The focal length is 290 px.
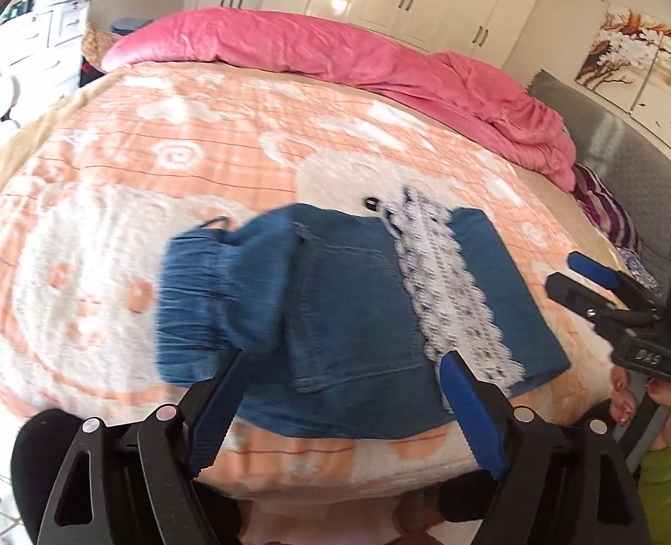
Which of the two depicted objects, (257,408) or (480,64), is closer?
(257,408)

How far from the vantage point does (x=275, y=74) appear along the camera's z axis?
0.65 m

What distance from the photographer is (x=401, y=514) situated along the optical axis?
429 millimetres

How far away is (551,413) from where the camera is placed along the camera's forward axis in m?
0.22

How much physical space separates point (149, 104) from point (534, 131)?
1109 millimetres

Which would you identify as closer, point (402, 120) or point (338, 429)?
point (338, 429)

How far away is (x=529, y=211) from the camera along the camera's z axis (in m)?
0.50

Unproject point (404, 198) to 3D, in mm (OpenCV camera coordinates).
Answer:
(68, -73, 275)

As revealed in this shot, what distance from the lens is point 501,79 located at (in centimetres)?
80.6

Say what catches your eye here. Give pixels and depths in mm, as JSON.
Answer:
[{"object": "peach-and-white plush blanket", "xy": [168, 157], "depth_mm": 278}]

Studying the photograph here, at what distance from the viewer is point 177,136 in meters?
0.31

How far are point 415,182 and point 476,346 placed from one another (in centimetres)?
28.0

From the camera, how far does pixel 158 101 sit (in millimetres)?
360

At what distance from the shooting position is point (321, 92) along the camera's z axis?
1.849 ft

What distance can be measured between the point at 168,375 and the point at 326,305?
0.332 feet

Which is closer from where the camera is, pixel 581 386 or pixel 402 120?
pixel 581 386

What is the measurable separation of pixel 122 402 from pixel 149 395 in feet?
0.07

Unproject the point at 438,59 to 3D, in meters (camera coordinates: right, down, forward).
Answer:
(0.413, -0.886, 0.910)
